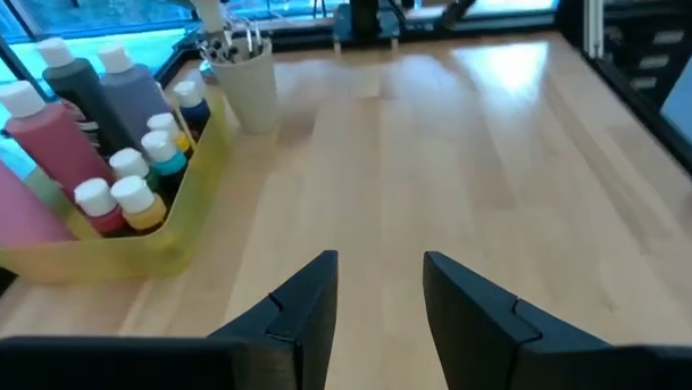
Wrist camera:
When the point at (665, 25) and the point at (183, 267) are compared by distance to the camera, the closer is the point at (183, 267).
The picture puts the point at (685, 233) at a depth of 340 millimeters.
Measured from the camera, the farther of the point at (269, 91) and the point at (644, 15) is the point at (644, 15).
